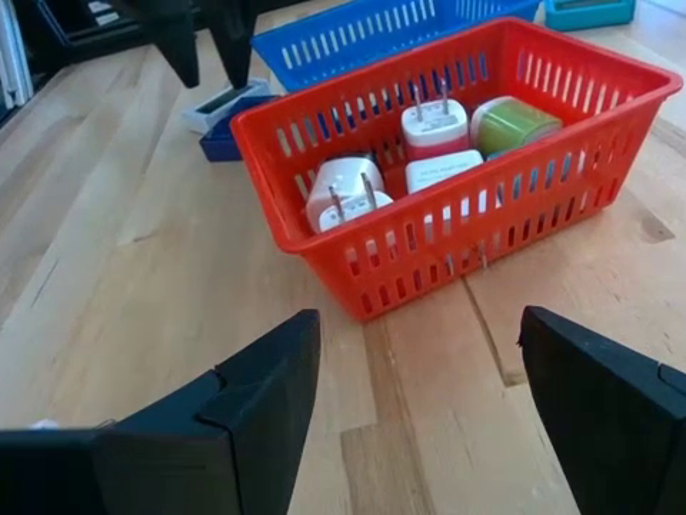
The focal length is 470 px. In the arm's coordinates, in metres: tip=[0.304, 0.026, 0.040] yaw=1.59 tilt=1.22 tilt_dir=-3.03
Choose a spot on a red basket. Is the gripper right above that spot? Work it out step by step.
Red basket: at (386, 258)
Where the gripper would land: (464, 445)
Gap right in the image ≈ -0.016 m
Gap up in the image ≈ 0.051 m
Image right, in the arm's axes = (cos(yaw), sin(yaw)) = (cos(1.59), sin(1.59)) = (-0.019, 1.000)
Image up, in the arm's axes = (-sin(yaw), cos(yaw)) = (-1.000, -0.019)
Move = gap right * image right + gap up * image up = -0.016 * (-0.019, 1.000) + 0.051 * (-1.000, -0.019) = (-0.051, -0.017) m
Target = tip + move = (0.304, 0.026) + (-0.051, -0.017) = (0.253, 0.009) m
Length of the move = sqrt((-0.051)^2 + (-0.017)^2) = 0.054 m
Lined up (within 0.02 m)? 0.054 >= 0.02, so no
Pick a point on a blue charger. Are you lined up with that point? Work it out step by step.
Blue charger: at (219, 143)
Where the gripper would land: (464, 445)
Gap right in the image ≈ -0.132 m
Gap up in the image ≈ 0.206 m
Image right, in the arm's axes = (cos(yaw), sin(yaw)) = (cos(1.59), sin(1.59)) = (-0.019, 1.000)
Image up, in the arm's axes = (-sin(yaw), cos(yaw)) = (-1.000, -0.019)
Move = gap right * image right + gap up * image up = -0.132 * (-0.019, 1.000) + 0.206 * (-1.000, -0.019) = (-0.203, -0.136) m
Target = tip + move = (0.304, 0.026) + (-0.203, -0.136) = (0.101, -0.110) m
Length of the move = sqrt((-0.203)^2 + (-0.136)^2) = 0.244 m
Lined up (within 0.02 m)? 0.244 >= 0.02, so no
